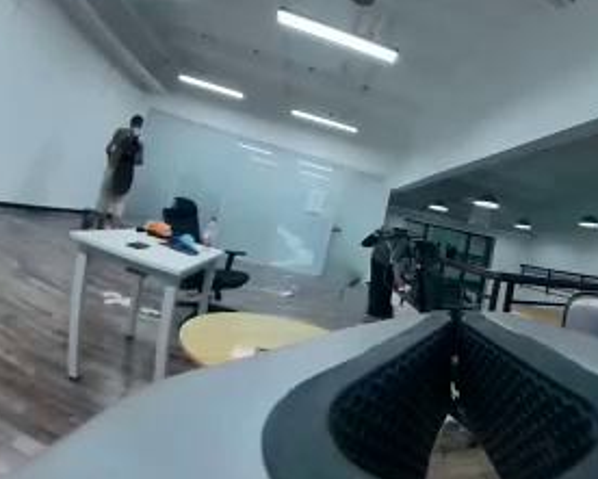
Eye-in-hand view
I need to know if the yellow table at [248, 337] is closer than 3 feet to the camera.
A) No
B) Yes
-> A)
Could you estimate how far point [380, 83] is from the camera?
A) 18 feet
B) 11 feet
C) 30 feet
-> A)
Is point [339, 232] set back farther from the camera than point [432, 300]?
A) Yes
B) No
-> A)
Less than 9 feet between the lens and point [157, 42]?
A) No
B) Yes
-> A)
